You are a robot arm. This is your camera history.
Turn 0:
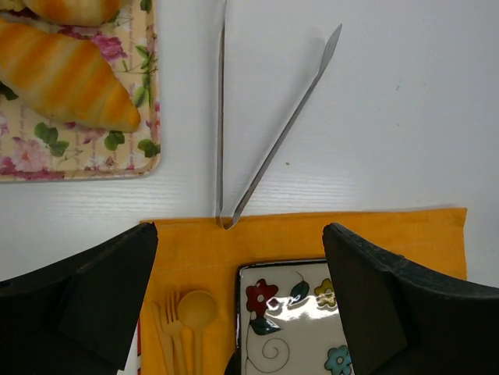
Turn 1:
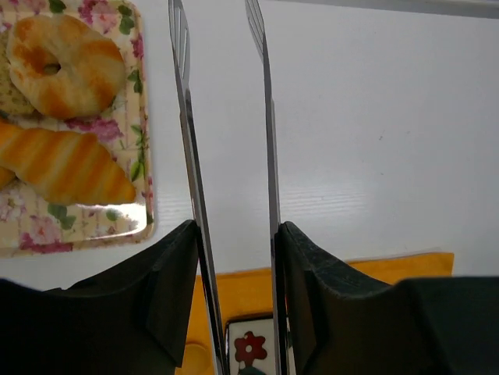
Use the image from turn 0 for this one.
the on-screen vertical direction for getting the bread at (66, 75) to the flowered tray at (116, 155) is down
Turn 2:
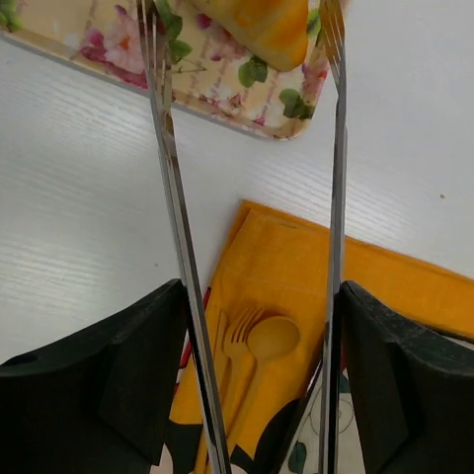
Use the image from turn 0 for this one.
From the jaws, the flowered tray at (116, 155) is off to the left as seen in the photo.
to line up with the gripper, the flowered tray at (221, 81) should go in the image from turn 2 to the right.
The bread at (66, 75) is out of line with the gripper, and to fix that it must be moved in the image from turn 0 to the right.
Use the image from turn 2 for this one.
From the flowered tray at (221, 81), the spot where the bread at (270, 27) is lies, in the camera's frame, 1.3 inches right, 0.8 inches up and 1.2 inches back.
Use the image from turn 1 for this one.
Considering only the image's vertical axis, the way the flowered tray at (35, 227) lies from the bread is down.
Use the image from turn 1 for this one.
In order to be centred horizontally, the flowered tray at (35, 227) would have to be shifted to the right.
